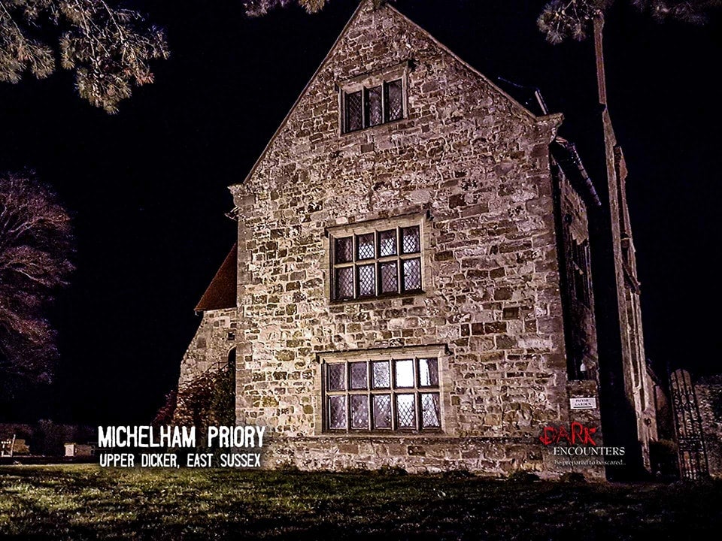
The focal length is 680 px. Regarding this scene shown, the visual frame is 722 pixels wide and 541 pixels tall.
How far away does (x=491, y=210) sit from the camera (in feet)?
48.8

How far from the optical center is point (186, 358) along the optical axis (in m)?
22.6

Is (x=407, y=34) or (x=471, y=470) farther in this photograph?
(x=407, y=34)

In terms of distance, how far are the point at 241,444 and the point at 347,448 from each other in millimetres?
3137

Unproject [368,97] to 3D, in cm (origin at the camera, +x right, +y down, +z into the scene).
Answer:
(18, -434, 1716)

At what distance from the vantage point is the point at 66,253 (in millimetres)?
27281

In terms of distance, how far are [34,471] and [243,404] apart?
16.7 feet

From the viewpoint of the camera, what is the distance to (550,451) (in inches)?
527

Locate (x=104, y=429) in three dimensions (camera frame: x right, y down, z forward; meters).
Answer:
(-12.04, 7.48, 32.19)

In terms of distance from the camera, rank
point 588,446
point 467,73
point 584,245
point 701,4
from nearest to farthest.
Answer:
point 701,4
point 588,446
point 467,73
point 584,245

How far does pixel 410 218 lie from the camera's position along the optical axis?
15758 mm

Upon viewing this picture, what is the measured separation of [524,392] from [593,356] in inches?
175

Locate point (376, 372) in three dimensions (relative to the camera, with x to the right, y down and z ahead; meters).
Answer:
(0.35, 2.33, 15.68)

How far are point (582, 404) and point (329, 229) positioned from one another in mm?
7146

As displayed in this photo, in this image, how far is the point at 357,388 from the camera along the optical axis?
52.2ft

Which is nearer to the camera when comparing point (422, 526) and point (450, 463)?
point (422, 526)

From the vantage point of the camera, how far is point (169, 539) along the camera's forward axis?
7.19 metres

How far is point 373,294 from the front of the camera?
16.0m

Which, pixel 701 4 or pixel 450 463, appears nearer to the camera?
pixel 701 4

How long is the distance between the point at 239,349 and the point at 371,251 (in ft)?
14.2

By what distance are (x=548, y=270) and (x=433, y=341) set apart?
290 centimetres

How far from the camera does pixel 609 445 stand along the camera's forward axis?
617 inches

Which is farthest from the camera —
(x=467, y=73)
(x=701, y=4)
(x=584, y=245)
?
(x=584, y=245)
